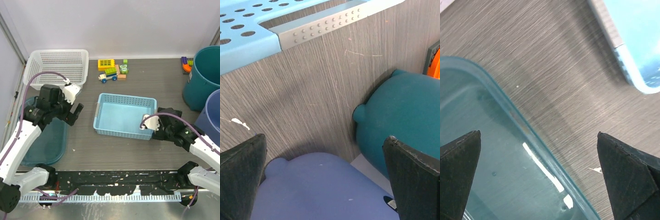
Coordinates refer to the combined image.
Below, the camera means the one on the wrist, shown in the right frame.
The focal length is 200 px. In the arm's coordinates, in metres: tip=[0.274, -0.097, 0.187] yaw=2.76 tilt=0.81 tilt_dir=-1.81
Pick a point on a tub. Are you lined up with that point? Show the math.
Tub: pixel (462, 119)
Spot straight below the gripper: (556, 114)
Error right in the image ≈ -0.165 m
Error up in the image ≈ -0.011 m
Image right, in the arm's axes = (cos(yaw), sin(yaw)) = (cos(2.76), sin(2.76)) = (-0.928, 0.372)
Image up, in the arm's axes = (-sin(yaw), cos(yaw)) = (-0.372, -0.928)
Move = error right * image right + error up * image up = -0.165 * (-0.928, 0.372) + (-0.011) * (-0.372, -0.928) = (0.157, -0.051) m
Goal = tip + move = (0.274, -0.097) + (0.157, -0.051) = (0.431, -0.148) m
Length of the move = sqrt(0.157^2 + (-0.051)^2) = 0.165 m
Lined up (within 0.02 m)? 0.165 >= 0.02, so no
